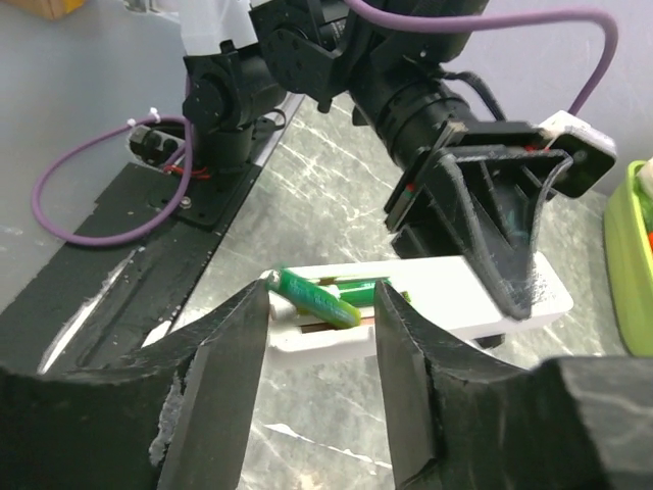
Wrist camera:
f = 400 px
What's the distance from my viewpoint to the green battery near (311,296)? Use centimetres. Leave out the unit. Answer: 14.6
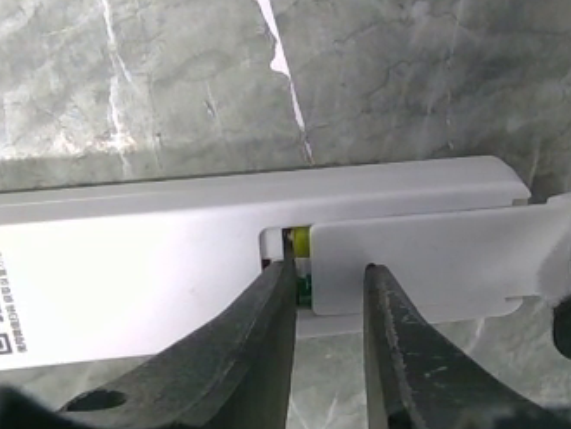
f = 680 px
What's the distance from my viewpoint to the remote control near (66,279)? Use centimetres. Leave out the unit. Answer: 14.8
